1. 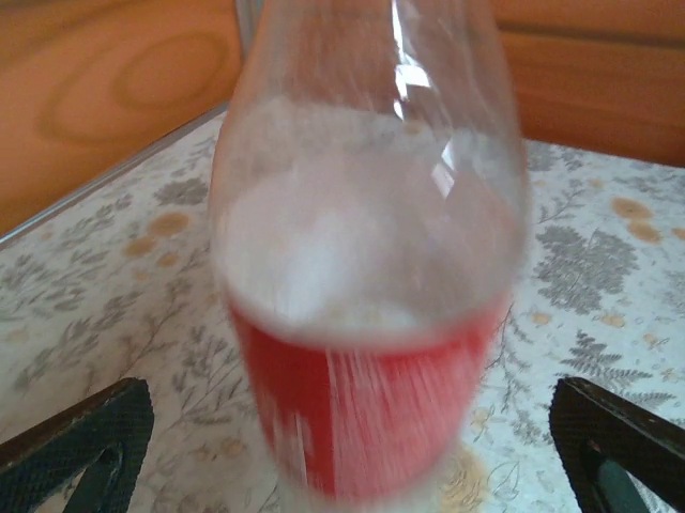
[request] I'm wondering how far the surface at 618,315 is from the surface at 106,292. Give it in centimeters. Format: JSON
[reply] {"value_cm": 42.5}
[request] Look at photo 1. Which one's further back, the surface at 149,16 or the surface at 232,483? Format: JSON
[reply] {"value": "surface at 149,16"}
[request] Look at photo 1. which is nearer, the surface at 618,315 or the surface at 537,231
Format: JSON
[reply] {"value": "surface at 618,315"}
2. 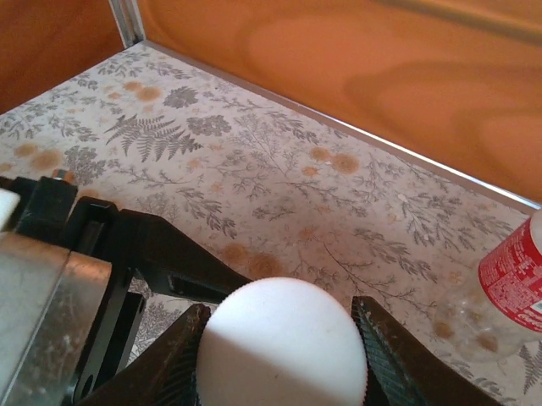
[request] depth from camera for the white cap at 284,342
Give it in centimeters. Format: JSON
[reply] {"value_cm": 7.6}
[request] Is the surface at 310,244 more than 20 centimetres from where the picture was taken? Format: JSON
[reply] {"value": true}
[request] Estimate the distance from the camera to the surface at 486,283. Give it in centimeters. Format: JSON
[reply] {"value_cm": 25.1}
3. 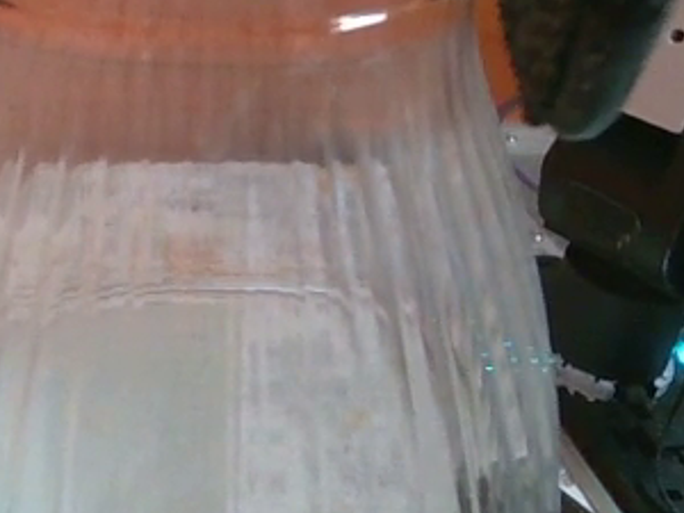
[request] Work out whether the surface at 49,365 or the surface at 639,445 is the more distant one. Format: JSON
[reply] {"value": "surface at 639,445"}
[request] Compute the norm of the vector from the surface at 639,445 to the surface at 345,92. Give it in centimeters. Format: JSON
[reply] {"value_cm": 41.0}
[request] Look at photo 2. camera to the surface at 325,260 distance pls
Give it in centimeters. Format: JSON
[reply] {"value_cm": 38.6}
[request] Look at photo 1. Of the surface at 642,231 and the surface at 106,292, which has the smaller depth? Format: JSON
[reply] {"value": "surface at 106,292"}
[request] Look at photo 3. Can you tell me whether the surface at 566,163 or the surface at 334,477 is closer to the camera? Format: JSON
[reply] {"value": "surface at 334,477"}
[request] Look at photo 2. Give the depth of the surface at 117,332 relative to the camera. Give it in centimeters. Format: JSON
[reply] {"value_cm": 15.0}
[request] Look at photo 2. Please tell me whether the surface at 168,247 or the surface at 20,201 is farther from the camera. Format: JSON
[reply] {"value": "surface at 168,247"}
